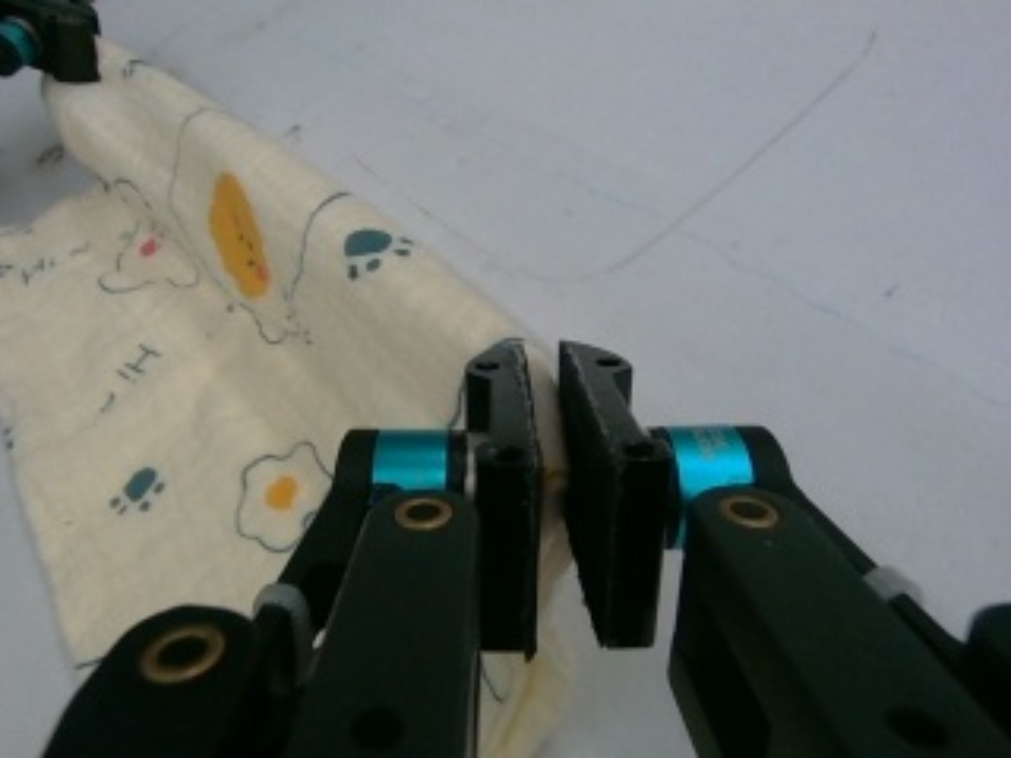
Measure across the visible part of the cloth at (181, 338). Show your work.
Physical size ≈ 13.1 cm
Opposite edges: (32, 525), (315, 172)
Size in pixels = √((315 − 32)² + (525 − 172)²) = 452 px
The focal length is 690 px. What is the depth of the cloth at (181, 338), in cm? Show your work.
Distance from the camera = focal length × physical size ÷ size in pixels = 690 × 13.1 ÷ 452 = 20.0 cm
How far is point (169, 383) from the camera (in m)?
0.210
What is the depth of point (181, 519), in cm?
17.8
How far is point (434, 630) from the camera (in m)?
0.054
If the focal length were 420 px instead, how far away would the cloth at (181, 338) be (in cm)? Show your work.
Distance from the camera = focal length × physical size ÷ size in pixels = 420 × 13.1 ÷ 452 = 12.2 cm
